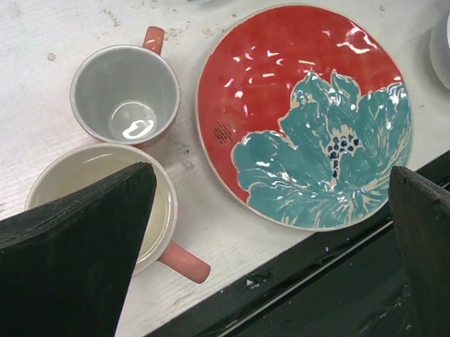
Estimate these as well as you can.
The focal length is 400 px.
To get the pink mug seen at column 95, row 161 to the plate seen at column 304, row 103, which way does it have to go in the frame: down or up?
up
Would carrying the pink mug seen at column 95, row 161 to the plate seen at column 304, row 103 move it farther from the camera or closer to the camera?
farther
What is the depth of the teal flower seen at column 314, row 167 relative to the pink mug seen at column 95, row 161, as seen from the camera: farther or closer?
farther
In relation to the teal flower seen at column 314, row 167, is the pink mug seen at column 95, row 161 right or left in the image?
left
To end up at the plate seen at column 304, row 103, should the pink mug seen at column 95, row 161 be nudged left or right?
right
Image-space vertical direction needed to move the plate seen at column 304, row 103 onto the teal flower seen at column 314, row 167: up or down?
down
